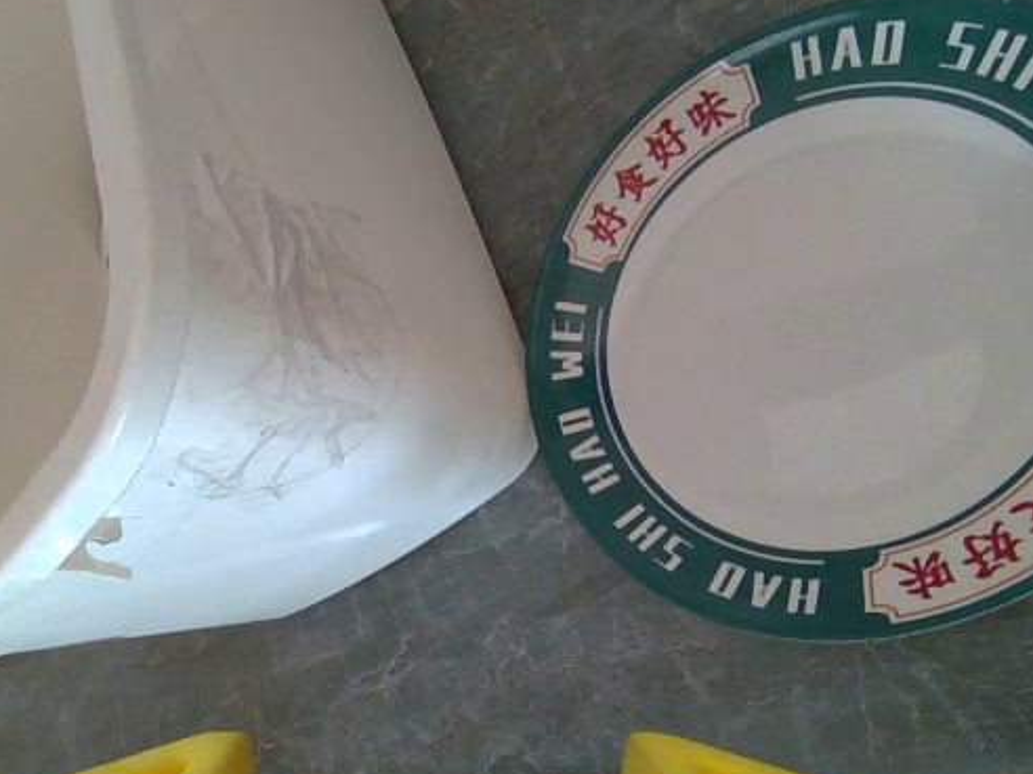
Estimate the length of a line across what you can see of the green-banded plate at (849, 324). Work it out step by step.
Actual span ≈ 17.8 cm
Opposite edges: (813, 11), (813, 638)
Span in pixels = 638 - 11 = 627 px
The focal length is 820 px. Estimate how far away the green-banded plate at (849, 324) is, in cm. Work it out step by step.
Depth = focal length * actual span / span in pixels = 820 * 17.8 / 627 = 23.3 cm
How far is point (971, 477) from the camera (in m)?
0.21
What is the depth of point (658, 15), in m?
0.29
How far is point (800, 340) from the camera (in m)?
0.24
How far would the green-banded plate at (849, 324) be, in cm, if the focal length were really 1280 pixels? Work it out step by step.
Depth = focal length * actual span / span in pixels = 1280 * 17.8 / 627 = 36.3 cm
